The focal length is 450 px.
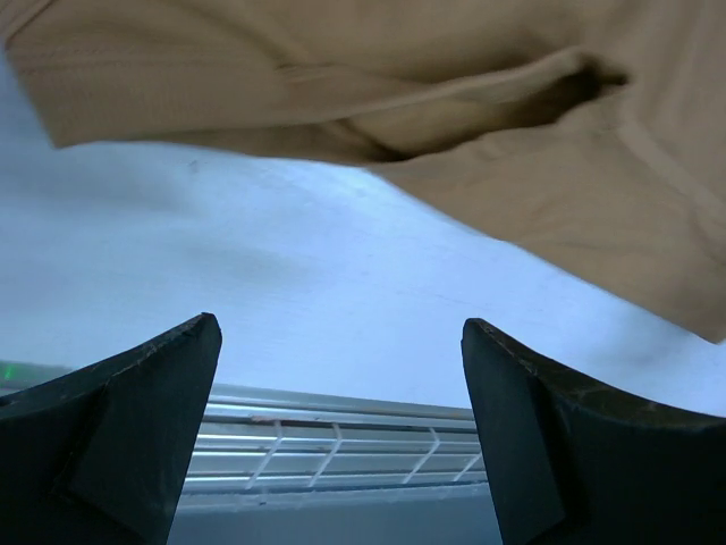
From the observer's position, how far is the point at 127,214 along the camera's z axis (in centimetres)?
17.3

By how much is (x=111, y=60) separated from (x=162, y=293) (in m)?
0.102

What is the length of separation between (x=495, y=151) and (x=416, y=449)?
27.2 cm

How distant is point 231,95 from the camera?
148 millimetres

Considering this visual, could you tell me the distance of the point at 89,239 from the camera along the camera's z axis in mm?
175

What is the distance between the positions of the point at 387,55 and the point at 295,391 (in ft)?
0.643

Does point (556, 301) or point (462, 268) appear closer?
point (462, 268)

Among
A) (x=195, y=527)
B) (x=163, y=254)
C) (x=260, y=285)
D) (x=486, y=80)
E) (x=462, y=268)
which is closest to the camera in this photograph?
(x=486, y=80)

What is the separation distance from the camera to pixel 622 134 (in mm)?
221

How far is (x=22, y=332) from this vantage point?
0.627 feet

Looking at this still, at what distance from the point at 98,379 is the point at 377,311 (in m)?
0.175

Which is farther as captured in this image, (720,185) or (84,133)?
(720,185)

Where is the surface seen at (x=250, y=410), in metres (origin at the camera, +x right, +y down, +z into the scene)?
(-0.066, 0.084, 0.280)

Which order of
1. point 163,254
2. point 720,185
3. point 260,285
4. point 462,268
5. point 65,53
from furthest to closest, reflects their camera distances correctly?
point 720,185
point 462,268
point 260,285
point 163,254
point 65,53

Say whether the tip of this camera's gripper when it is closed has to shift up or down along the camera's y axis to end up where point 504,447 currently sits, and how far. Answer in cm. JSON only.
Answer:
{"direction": "down", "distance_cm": 2.4}

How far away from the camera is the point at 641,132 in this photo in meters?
0.226

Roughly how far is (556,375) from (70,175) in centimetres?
16.8

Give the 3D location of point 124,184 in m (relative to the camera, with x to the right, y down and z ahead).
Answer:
(-0.087, -0.035, 0.166)

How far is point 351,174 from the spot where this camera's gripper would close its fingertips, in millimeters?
75

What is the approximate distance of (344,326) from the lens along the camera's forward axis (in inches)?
9.92

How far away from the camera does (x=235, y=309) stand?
0.220 metres

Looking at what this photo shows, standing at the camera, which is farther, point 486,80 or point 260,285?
point 260,285

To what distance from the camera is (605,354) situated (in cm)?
37.5

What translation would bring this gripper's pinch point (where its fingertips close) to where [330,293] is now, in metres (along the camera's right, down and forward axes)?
(-0.007, -0.008, 0.084)

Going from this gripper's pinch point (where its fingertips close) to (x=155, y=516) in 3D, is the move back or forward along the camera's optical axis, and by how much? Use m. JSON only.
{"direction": "back", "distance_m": 0.044}

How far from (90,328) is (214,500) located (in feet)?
0.617

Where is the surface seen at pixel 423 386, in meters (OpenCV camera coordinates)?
(0.049, 0.078, 0.316)
